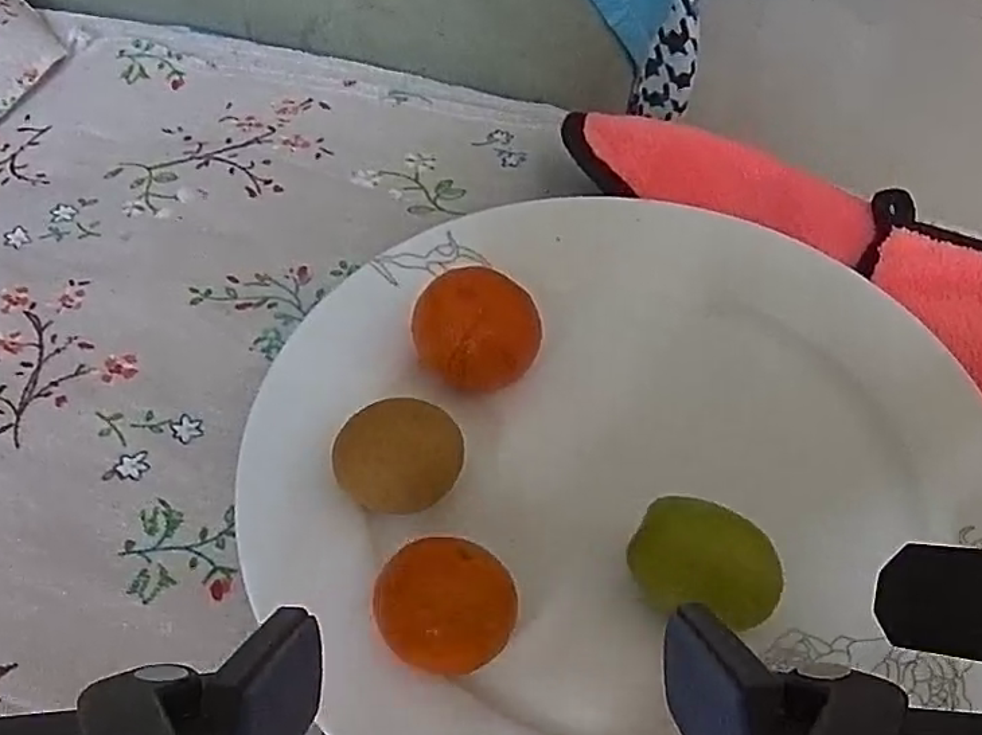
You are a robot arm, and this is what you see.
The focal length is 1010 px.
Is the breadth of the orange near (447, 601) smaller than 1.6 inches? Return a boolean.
True
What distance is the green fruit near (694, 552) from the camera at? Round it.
9 inches.
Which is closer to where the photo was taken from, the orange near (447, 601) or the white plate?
The orange.
